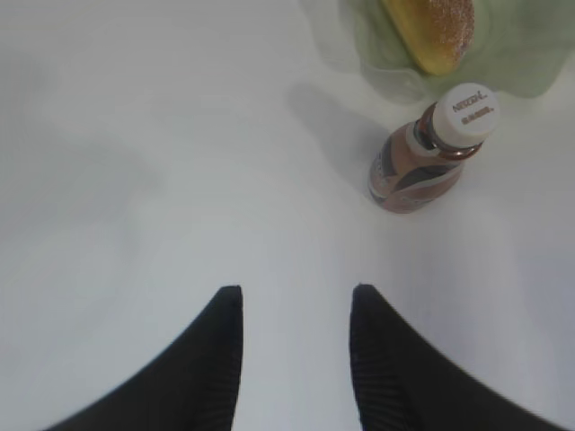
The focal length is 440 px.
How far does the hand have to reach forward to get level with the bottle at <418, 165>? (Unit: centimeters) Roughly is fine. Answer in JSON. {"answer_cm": 17}
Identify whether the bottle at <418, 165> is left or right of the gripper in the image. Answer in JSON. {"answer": "right"}
